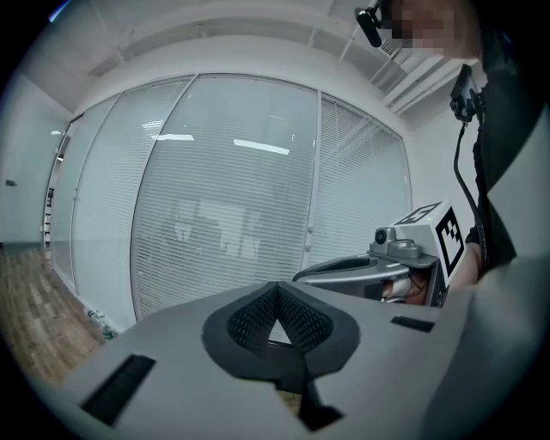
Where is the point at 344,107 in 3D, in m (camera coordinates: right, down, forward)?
(0.504, -0.827, 0.703)

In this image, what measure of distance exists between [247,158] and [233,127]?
201mm

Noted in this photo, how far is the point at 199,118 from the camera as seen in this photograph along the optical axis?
0.532 m

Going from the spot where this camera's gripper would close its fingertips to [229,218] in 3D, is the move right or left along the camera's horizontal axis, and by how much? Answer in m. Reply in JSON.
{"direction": "left", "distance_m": 0.205}

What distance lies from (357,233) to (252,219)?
560mm

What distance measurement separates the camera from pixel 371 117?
2.406 ft

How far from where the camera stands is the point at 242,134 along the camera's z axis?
1.857 ft

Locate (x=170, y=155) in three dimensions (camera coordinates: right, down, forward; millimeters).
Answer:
(-524, -323, 503)

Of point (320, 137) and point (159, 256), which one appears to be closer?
point (159, 256)

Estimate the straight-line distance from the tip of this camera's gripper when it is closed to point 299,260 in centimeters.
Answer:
50.1

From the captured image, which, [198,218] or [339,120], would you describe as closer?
[198,218]

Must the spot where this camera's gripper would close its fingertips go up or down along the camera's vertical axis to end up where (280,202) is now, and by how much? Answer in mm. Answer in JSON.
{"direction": "up", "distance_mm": 135}

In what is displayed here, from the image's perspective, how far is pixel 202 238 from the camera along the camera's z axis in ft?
1.704

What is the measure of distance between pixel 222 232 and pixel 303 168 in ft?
1.597

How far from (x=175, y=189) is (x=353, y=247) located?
0.941m

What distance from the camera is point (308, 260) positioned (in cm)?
58.8

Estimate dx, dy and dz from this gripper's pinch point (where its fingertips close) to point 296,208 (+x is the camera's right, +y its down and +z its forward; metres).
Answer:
(0.087, -0.109, 0.479)

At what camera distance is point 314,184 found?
0.608 m

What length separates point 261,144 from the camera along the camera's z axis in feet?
1.897

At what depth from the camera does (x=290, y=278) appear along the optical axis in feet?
1.874

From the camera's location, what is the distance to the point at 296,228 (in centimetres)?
58.6

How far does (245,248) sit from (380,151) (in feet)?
3.630

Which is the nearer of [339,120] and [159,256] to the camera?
[159,256]

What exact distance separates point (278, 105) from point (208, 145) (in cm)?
47.2

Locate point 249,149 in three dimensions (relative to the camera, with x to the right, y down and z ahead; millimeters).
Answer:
(-124, -343, 568)
